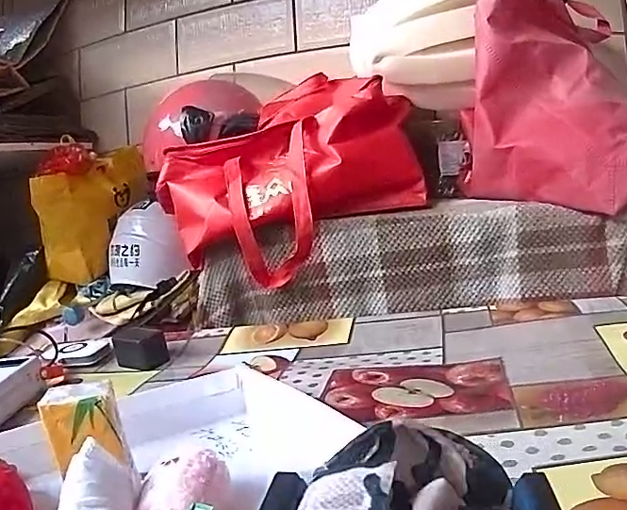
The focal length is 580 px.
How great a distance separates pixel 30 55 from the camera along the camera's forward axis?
117.1 cm

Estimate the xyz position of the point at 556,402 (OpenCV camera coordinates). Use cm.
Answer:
(18.4, 11.0, 40.5)

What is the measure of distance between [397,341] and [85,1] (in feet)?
3.888

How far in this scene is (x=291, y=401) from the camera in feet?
1.306

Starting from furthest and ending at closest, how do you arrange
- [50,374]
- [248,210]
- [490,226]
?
[248,210]
[490,226]
[50,374]

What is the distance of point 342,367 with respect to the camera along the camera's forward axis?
57.6 centimetres

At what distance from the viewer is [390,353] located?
1.940 feet

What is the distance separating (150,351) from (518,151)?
0.533 metres

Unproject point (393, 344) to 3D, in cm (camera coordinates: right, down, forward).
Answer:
(8.5, 9.6, 61.4)

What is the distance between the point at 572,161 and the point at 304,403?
51.1 centimetres

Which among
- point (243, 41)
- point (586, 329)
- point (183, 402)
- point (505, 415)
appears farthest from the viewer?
point (243, 41)

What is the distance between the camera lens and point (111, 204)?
1090 millimetres

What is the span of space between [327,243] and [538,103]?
1.175 ft

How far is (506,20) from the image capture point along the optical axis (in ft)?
2.438

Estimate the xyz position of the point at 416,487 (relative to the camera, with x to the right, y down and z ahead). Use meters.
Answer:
(0.018, 0.042, 0.098)

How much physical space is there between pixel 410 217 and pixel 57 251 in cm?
68.7

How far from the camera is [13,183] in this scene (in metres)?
1.268

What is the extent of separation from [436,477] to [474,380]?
1.328ft

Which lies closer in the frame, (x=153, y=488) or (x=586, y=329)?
(x=153, y=488)

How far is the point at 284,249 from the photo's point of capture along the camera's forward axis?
848mm

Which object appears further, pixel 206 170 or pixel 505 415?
pixel 206 170

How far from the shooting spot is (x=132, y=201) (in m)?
1.126

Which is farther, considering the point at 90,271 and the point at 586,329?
the point at 90,271
